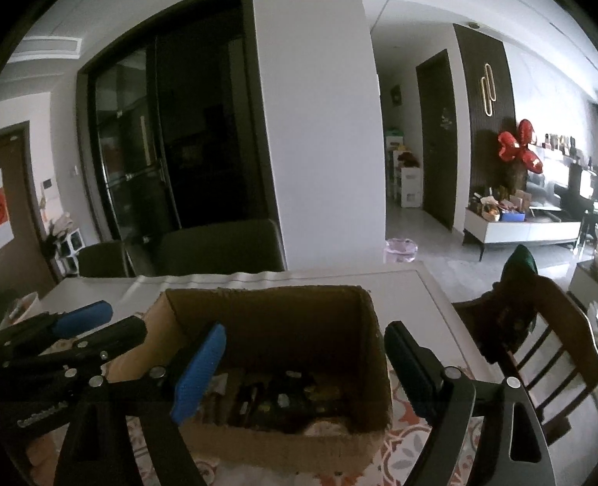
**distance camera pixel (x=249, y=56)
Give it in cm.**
94.0

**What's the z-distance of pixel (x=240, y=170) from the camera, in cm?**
138.8

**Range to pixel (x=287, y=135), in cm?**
112.5

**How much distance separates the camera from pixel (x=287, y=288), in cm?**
23.2

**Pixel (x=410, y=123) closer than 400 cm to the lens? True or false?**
True.

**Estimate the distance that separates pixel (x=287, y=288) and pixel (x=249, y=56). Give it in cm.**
126.5

